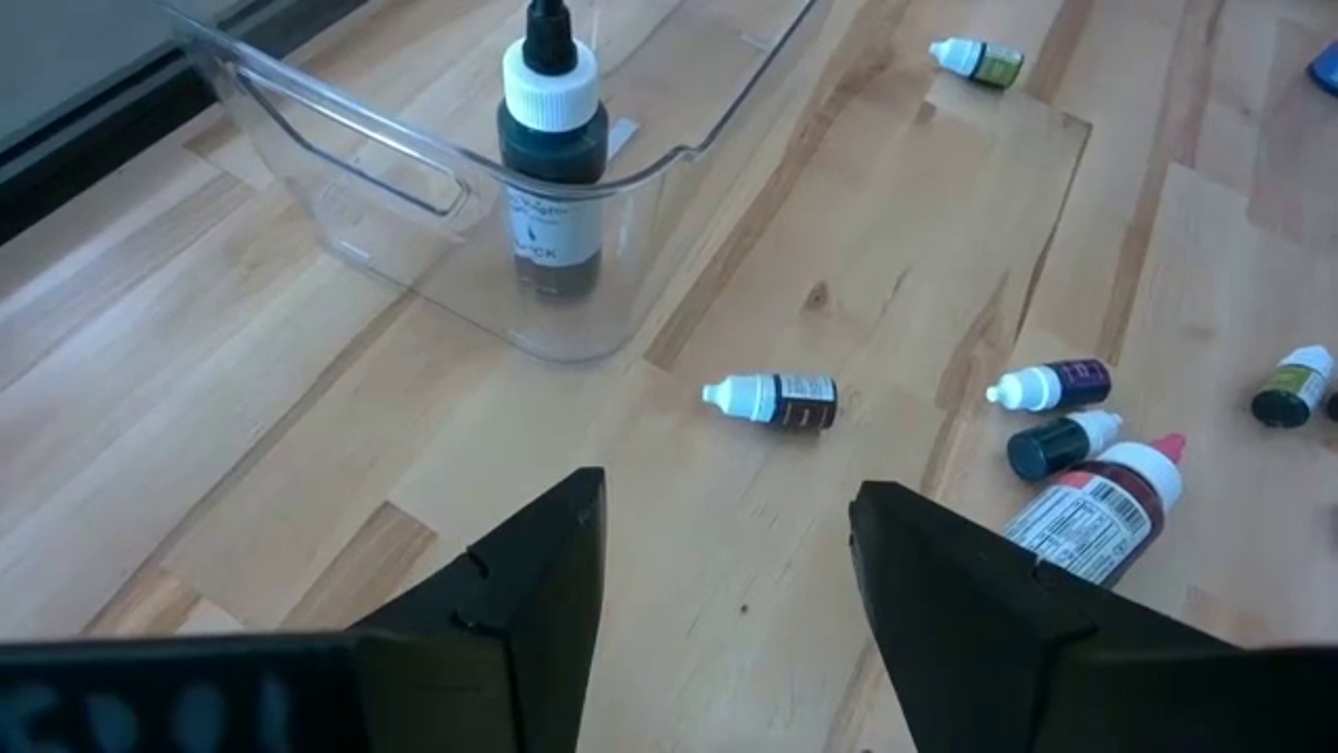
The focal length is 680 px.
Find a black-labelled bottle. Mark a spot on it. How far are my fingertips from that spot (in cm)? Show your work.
Where the fingertips would meet: at (737, 501), depth: about 11.0 cm
Black-labelled bottle: at (787, 400), depth: about 24.7 cm
Forward = object depth - fingertip depth = 24.7 - 11.0 = 13.7 cm
Right of the fingertips: about 3.1 cm
Down from the fingertips: about -1.3 cm
Total distance = sqrt(forward^2 + right^2 + down^2) = sqrt(13.7^2 + 3.1^2 + (-1.3)^2) = 14.1 cm
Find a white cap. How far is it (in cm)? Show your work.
Location: (550, 101)
Edge pixels: (504, 86), (596, 86)
Apparent size = 596 - 504 = 92 px
Real size: about 2.6 cm
Depth = focal length * real size / apparent size = 680 * 2.6 / 92 = 19.2 cm
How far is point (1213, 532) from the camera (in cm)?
26.0
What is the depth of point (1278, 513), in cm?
26.8
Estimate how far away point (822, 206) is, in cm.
31.8
